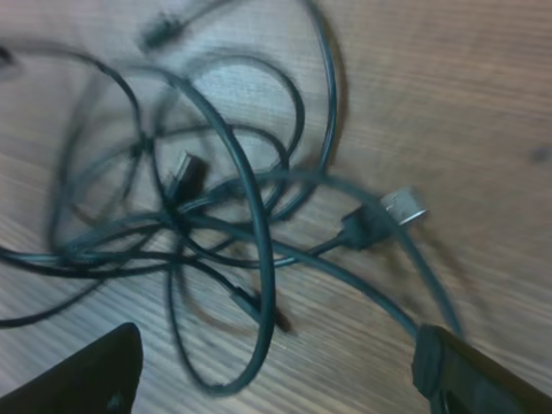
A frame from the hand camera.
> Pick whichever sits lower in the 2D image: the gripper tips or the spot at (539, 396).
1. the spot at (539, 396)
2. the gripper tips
1. the spot at (539, 396)
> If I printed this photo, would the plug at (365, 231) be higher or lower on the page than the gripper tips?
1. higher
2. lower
1. higher
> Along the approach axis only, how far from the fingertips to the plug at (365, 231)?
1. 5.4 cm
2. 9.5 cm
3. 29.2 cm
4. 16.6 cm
1. 5.4 cm
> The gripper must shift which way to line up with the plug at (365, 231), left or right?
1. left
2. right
2. right
